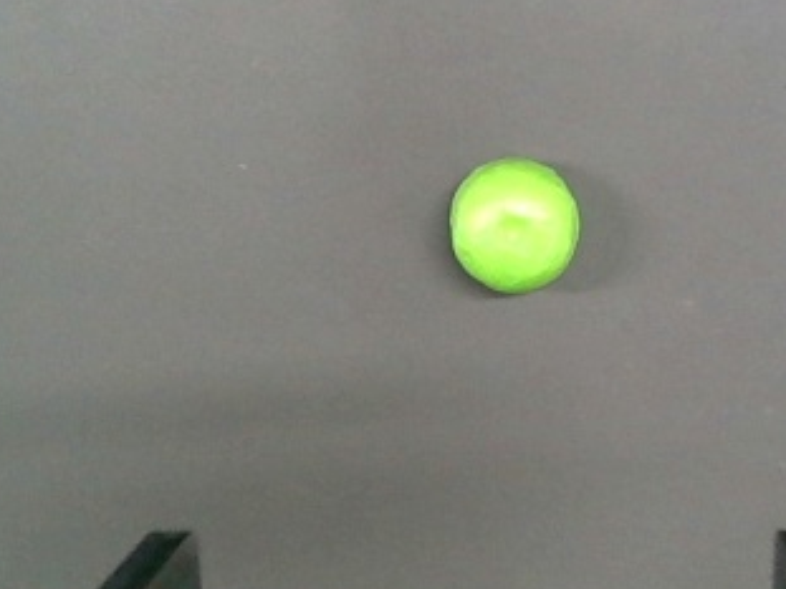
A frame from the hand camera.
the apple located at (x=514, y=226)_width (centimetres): 7
